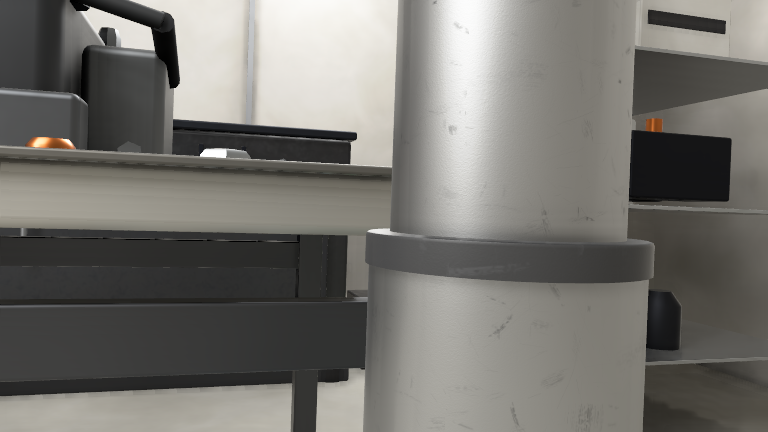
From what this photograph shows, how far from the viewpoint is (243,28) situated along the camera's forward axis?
3.48m

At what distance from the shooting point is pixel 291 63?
3.56 m

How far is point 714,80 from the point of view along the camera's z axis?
2.31 metres

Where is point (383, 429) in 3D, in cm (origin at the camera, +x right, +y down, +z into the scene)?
(0.0, 9.8, 28.1)

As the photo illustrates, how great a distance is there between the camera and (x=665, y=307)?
2.13 metres

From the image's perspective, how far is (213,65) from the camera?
343.7 cm

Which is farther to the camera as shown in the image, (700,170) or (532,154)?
(700,170)

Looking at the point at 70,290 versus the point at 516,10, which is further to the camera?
the point at 70,290

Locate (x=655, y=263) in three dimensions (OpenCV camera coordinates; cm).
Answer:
(167.1, 29.2, 375.7)

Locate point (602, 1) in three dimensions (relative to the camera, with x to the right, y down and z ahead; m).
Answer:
(0.094, -0.092, 0.263)

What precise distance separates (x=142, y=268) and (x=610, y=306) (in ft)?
8.48

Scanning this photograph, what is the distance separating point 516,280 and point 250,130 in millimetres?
2560

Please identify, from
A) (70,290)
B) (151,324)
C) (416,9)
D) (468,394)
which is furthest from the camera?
(70,290)

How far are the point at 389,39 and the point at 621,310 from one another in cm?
363.2

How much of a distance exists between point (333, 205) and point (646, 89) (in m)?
2.24

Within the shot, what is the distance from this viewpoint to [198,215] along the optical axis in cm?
61.0

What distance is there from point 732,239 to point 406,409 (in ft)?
11.36

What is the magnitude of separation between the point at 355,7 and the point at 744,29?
2.12 m

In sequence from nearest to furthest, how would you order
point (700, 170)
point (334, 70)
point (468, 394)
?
point (468, 394) < point (700, 170) < point (334, 70)

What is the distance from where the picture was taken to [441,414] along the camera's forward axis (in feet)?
0.84

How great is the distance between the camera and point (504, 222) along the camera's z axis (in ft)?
0.85

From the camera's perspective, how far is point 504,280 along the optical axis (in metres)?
0.25

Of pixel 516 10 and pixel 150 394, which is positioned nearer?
pixel 516 10
